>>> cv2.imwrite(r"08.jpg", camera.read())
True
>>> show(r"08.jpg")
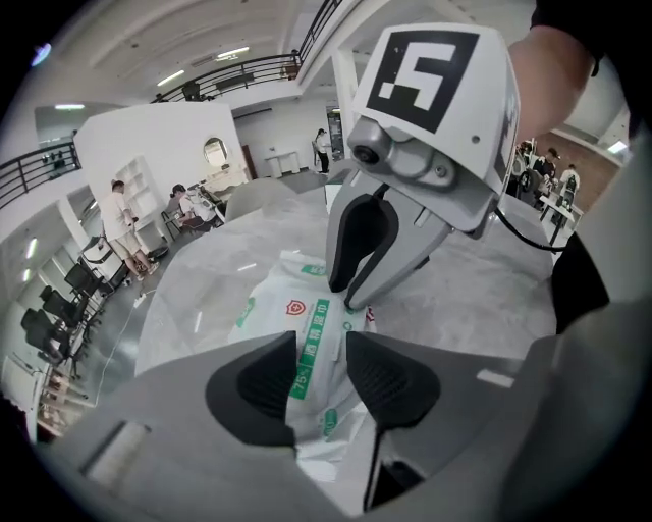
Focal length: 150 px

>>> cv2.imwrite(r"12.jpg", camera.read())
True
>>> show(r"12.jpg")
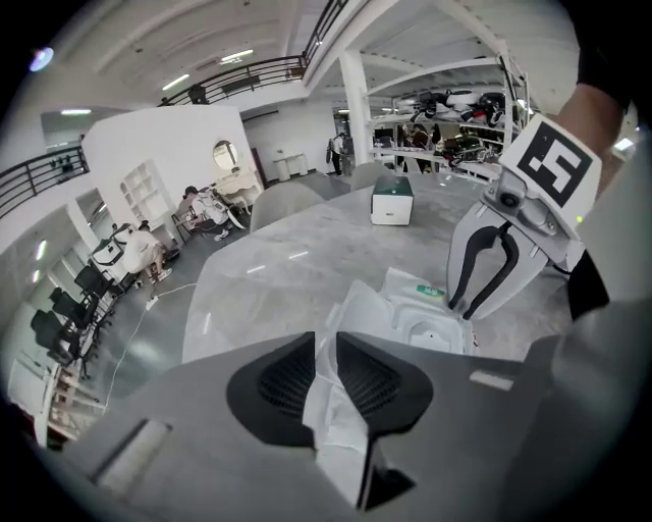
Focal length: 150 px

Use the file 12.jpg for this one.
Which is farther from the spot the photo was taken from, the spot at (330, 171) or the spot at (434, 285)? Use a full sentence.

Checking the spot at (330, 171) against the spot at (434, 285), the farther from the camera turns out to be the spot at (330, 171).

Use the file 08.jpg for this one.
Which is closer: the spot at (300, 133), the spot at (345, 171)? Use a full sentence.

Comparing the spot at (300, 133) with the spot at (345, 171), the nearer to the camera is the spot at (345, 171).

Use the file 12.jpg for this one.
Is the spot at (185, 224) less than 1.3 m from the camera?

nope

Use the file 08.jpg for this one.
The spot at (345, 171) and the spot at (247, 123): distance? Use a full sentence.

The direct distance between the spot at (345, 171) and the spot at (247, 123) works out to 5.80 m.

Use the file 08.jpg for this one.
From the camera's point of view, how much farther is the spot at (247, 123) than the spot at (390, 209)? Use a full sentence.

The spot at (247, 123) is farther from the camera than the spot at (390, 209) by 3.54 m.

